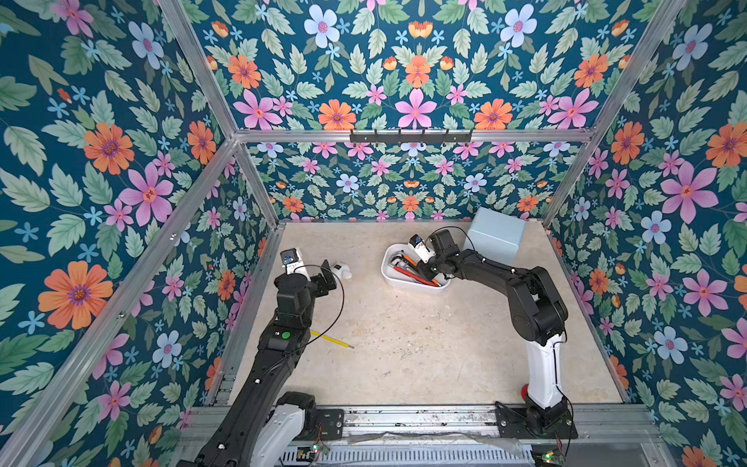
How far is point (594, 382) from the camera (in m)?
0.826
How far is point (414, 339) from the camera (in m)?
0.903
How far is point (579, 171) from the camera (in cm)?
104.2
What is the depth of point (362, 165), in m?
1.068
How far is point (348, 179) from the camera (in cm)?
110.9
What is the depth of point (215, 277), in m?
0.898
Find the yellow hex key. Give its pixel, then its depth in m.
(315, 333), 0.913 m
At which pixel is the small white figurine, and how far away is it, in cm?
(341, 269), 102.8 cm
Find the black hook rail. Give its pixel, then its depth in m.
(382, 136), 0.934 m
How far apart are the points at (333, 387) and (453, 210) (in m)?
0.815
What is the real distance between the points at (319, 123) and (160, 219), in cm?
52.5
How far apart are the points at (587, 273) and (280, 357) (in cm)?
103.0
